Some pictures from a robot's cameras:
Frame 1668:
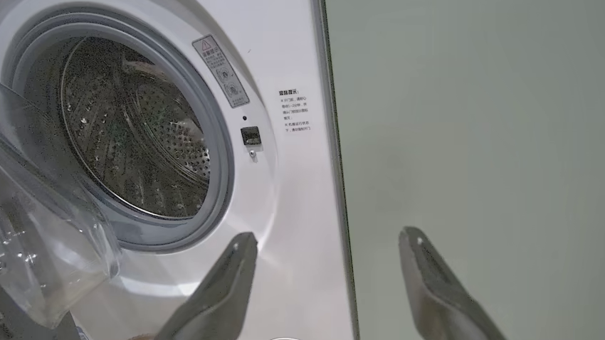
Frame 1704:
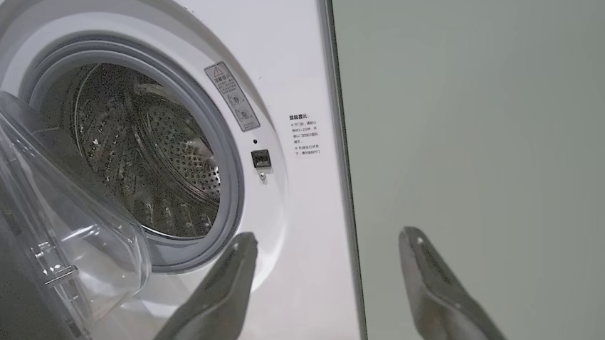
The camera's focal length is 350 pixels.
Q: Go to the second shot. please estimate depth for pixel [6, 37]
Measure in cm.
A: ~45.0cm.
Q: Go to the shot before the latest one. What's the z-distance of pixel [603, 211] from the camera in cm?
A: ~36.8cm.
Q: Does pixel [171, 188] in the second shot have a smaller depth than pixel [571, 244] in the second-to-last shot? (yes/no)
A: No.
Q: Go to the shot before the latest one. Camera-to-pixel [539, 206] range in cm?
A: ~38.0cm.
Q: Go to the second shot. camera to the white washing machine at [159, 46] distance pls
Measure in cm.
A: ~40.8cm.
